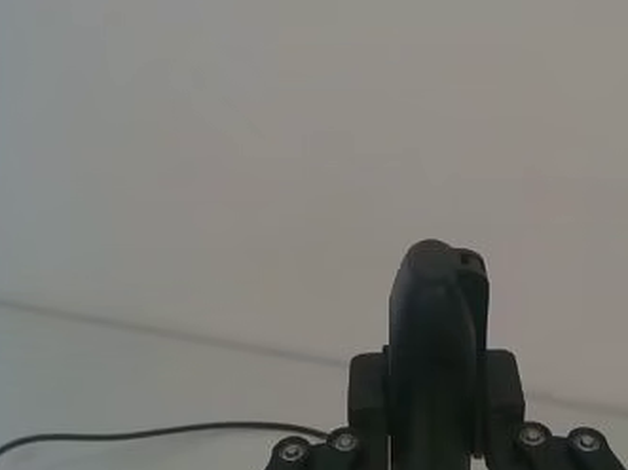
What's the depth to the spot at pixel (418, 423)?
Somewhere near 15.4 centimeters.
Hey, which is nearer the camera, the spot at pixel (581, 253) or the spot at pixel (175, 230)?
Pretty sure it's the spot at pixel (581, 253).
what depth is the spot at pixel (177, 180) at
67.3 centimeters from the camera.
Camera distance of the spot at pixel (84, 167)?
72.4 centimeters, roughly.
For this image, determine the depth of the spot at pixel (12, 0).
I'd say 70.4 centimeters.
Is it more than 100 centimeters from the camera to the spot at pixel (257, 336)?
No
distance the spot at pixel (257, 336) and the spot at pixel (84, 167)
Roughly 22.7 centimeters.
